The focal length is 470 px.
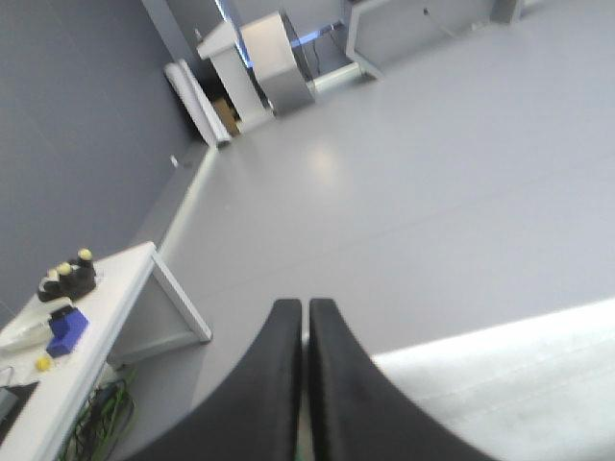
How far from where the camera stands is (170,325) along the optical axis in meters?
2.540

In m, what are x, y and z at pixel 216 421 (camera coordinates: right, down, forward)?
(-0.012, 0.031, 0.068)

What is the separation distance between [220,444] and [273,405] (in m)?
0.013

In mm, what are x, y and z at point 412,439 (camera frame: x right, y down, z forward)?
(14, 31, 63)

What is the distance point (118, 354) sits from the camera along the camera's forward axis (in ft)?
8.771

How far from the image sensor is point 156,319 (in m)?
2.524

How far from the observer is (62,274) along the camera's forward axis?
189.6 cm

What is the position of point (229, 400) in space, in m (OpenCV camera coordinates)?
(-0.012, 0.030, 0.075)

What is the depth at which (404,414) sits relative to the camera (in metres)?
0.070

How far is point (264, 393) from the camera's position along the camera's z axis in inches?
2.99

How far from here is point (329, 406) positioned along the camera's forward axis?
2.91 inches

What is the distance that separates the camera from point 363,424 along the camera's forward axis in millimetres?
67

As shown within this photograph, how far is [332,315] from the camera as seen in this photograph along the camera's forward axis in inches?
4.40
